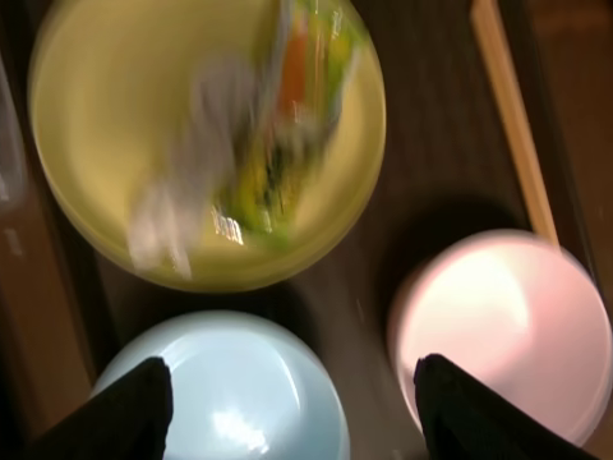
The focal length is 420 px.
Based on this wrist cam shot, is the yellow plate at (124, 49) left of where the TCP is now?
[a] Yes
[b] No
[a]
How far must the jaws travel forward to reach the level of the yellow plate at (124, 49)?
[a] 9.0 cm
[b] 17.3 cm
[b]
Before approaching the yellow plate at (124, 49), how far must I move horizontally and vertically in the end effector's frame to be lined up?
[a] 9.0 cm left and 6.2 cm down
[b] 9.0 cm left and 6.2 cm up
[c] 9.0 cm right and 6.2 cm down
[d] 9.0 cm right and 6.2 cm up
[b]
